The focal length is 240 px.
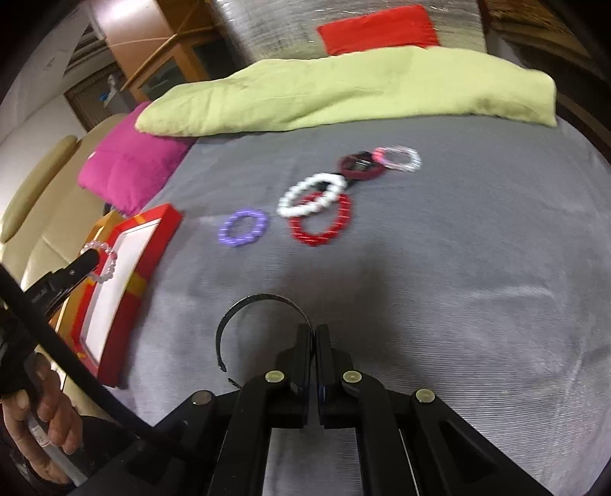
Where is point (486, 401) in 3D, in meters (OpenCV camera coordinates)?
(0.101, 0.076, 0.089)

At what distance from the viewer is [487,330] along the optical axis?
111mm

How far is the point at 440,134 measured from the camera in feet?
0.770

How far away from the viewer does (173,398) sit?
0.156 meters

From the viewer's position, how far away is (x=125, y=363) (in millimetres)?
198

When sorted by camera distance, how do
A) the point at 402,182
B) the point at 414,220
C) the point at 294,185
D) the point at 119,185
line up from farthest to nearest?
the point at 119,185 → the point at 294,185 → the point at 402,182 → the point at 414,220

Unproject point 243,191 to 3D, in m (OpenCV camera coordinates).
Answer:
(-0.088, -0.102, 0.292)

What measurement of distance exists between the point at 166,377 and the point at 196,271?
0.382 ft

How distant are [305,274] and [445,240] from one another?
113 mm

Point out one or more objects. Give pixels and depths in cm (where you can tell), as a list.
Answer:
- purple bracelet (242, 227)
- thin dark open bangle (259, 298)
- clear bracelet (399, 158)
- red box (167, 225): 28.1 cm

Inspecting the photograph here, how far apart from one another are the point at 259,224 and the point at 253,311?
95 mm

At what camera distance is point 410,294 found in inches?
5.67

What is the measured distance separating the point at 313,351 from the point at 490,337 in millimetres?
109

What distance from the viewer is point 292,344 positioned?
6.03 inches

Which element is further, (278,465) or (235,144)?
(235,144)

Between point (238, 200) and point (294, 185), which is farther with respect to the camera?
point (238, 200)

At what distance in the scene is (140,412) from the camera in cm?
15.6

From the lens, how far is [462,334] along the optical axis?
117 mm
